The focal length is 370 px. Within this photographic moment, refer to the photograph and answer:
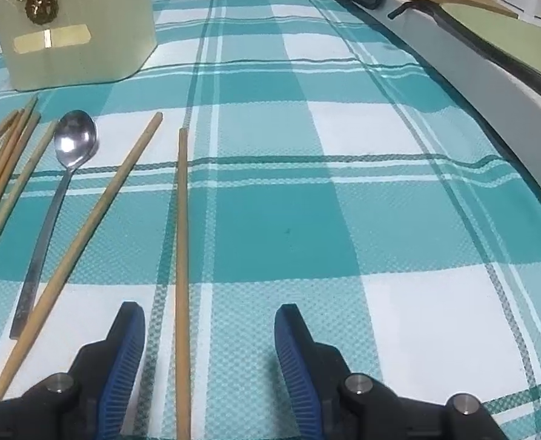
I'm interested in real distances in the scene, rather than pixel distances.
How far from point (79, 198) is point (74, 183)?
1.6cm

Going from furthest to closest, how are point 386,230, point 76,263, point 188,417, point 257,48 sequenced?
point 257,48 > point 386,230 > point 76,263 > point 188,417

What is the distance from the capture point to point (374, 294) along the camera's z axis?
17.1 centimetres

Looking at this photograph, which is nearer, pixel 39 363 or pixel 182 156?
pixel 39 363

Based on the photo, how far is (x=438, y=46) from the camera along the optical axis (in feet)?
1.076

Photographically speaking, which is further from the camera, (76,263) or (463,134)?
(463,134)

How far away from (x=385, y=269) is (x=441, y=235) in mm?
47

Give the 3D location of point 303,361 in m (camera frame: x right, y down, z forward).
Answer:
(0.009, 0.036, 0.090)

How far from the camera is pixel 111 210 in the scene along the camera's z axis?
0.205 meters

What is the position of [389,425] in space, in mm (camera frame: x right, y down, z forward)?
(26, 42, 66)

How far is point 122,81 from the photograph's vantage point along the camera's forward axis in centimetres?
33.4

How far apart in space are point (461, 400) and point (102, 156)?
0.830ft

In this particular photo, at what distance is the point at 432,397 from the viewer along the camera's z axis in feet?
0.438

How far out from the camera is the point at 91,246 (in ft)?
0.603

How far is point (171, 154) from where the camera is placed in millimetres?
244

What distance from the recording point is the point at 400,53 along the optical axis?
404 mm

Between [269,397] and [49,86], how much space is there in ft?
1.215

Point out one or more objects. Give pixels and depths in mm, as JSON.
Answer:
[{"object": "desk", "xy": [396, 217], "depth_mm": 208}]
